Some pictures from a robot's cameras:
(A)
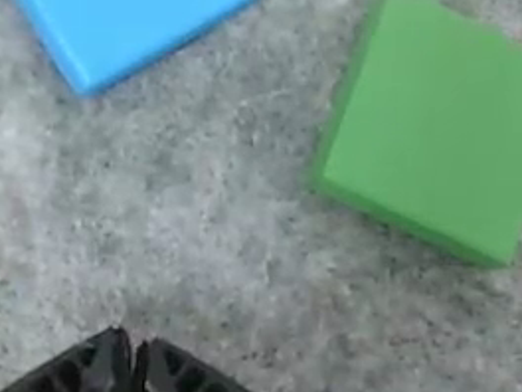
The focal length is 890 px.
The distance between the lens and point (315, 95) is 15.1 centimetres.
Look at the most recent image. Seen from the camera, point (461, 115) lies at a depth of 14.7 centimetres.
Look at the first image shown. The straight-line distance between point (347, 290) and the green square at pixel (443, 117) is 3.2 centimetres.
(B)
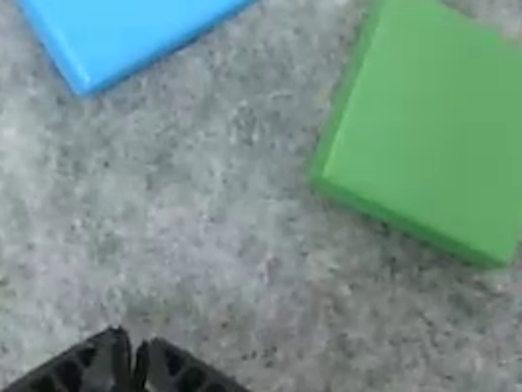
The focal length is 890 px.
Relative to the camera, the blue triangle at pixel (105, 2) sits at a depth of 13.5 centimetres.
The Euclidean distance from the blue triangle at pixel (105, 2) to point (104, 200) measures 3.0 centimetres.
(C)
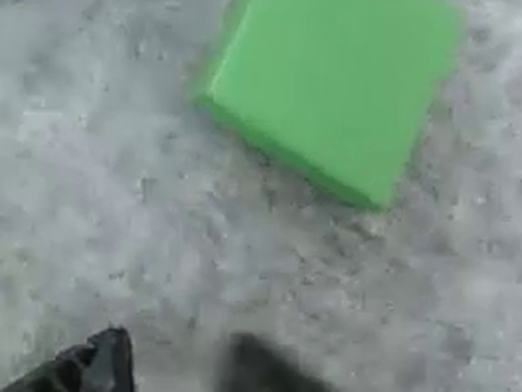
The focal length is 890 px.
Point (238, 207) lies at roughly 14.5 centimetres from the camera.
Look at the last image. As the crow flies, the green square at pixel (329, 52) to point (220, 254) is 3.6 centimetres.
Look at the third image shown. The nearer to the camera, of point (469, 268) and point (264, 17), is point (264, 17).
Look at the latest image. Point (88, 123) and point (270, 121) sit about 2.8 centimetres from each other.
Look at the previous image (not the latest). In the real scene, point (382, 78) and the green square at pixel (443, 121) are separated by 1.2 centimetres, point to point.
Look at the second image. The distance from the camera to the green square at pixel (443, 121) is 14.6 centimetres.
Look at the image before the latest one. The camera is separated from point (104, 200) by 13.9 centimetres.
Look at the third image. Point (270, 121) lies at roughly 13.7 centimetres from the camera.
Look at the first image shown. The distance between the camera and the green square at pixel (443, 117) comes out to 14.6 centimetres.
